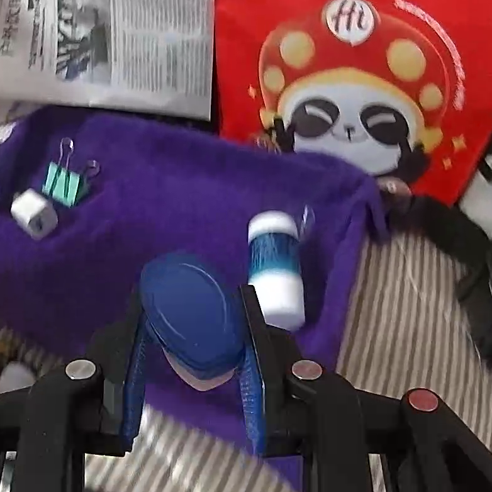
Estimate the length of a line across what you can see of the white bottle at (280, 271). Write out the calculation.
Real size ~ 3.2 cm
Opposite edges: (249, 273), (299, 270)
Size in pixels = sqrt((299 - 249)**2 + (273 - 270)**2) = 50 px
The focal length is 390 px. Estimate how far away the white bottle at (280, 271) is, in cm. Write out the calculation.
Distance = focal length * real size / size in pixels = 390 * 3.2 / 50 = 25.0 cm
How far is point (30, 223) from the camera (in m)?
0.292
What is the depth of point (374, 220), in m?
0.271
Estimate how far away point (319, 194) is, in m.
0.294
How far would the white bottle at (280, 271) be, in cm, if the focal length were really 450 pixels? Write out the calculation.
Distance = focal length * real size / size in pixels = 450 * 3.2 / 50 = 28.8 cm
